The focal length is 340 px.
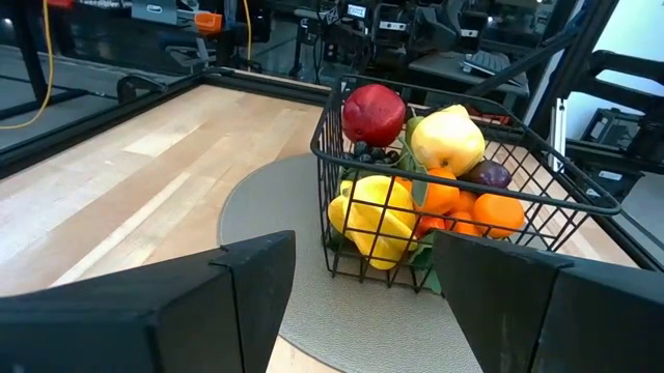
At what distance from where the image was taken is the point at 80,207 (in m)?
0.353

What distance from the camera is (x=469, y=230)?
0.307 m

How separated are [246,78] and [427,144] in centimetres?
69.0

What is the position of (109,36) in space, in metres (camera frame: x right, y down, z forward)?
(-2.278, -1.554, 3.352)

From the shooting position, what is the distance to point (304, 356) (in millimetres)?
251

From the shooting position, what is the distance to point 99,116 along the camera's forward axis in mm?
548

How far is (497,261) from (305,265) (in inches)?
10.76

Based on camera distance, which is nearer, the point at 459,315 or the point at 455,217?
the point at 459,315

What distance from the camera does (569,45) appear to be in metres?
0.695

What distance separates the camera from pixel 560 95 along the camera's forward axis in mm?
730

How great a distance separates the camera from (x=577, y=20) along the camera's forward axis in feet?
2.209

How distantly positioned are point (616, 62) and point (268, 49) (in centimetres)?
325.7

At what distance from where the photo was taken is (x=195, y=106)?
0.714 meters

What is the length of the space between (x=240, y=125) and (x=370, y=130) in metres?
0.317

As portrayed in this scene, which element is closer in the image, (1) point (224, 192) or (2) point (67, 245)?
(2) point (67, 245)

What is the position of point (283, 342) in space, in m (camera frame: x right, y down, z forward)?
(-0.040, 0.117, 0.259)

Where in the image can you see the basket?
(581, 197)
